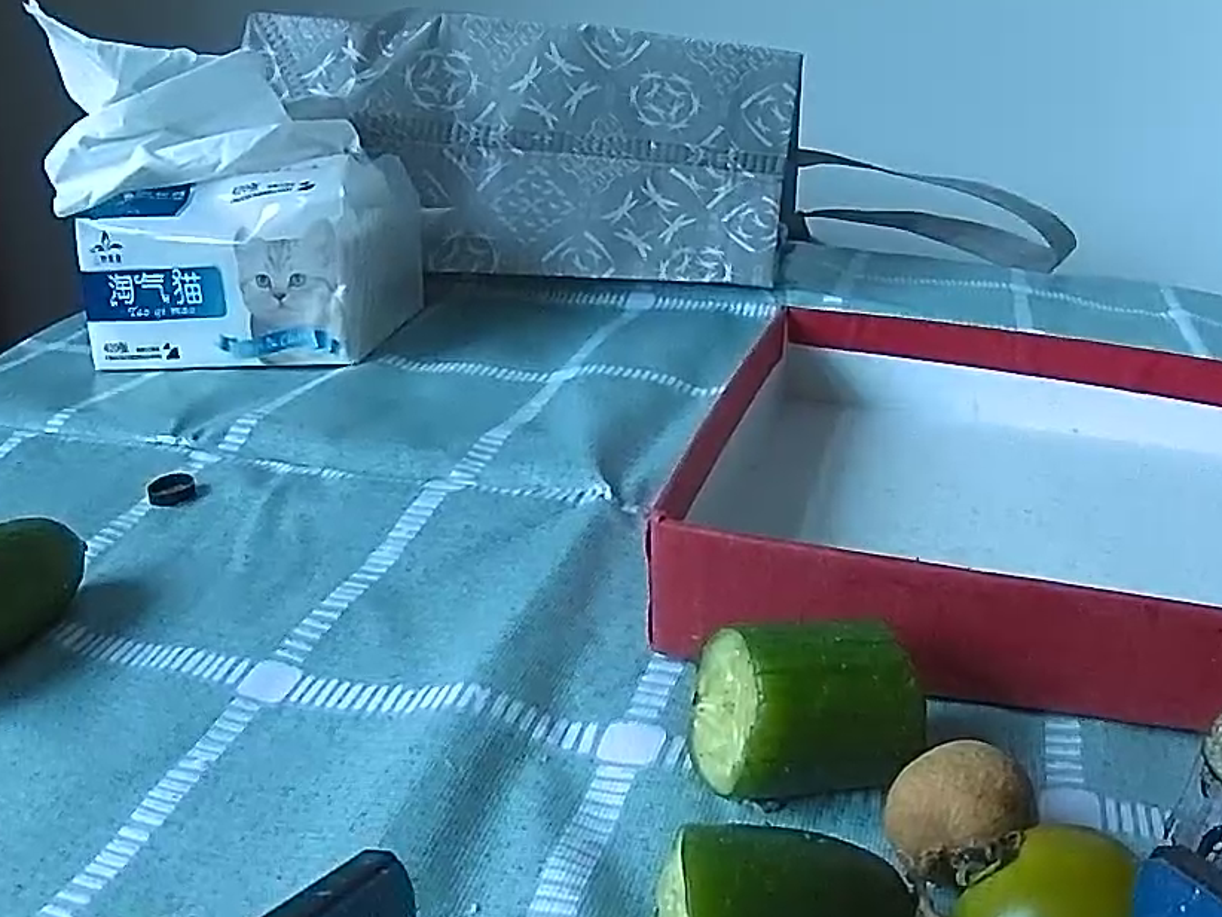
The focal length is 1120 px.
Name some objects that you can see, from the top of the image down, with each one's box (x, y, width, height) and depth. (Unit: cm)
- white tissue pack: [28, 1, 394, 368], 38.5 cm
- gray patterned bag: [244, 10, 831, 275], 50.1 cm
- green cucumber piece: [690, 620, 236, 180], 20.0 cm

